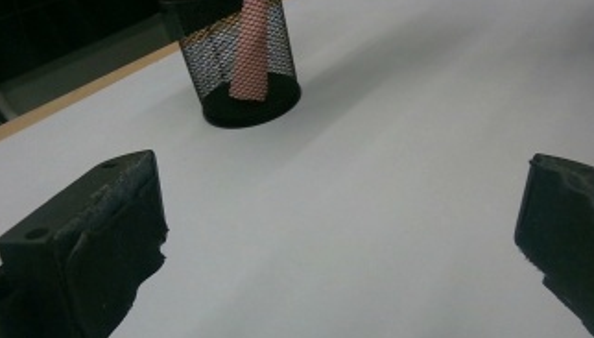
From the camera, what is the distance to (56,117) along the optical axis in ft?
1.30

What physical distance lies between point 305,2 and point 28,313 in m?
0.55

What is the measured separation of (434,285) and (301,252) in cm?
6.6

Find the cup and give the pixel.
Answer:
(229,43)

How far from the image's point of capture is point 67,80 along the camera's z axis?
161.4 cm

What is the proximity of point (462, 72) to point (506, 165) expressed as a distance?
12.3 centimetres

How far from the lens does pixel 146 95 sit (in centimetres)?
40.1

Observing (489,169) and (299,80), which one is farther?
(299,80)

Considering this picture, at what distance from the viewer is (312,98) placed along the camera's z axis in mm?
330

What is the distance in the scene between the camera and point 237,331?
17.0cm

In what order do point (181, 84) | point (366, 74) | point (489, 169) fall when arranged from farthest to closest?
point (181, 84), point (366, 74), point (489, 169)

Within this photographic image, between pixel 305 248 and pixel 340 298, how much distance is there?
0.04 m

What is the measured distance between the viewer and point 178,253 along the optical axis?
216 millimetres

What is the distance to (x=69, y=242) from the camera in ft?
0.22

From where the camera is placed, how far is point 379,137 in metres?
0.27

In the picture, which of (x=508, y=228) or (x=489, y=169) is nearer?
(x=508, y=228)

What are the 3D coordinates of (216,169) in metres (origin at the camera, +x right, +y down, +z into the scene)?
(-0.054, 0.000, 0.274)

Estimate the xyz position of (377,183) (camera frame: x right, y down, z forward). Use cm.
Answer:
(4.7, 0.9, 23.2)
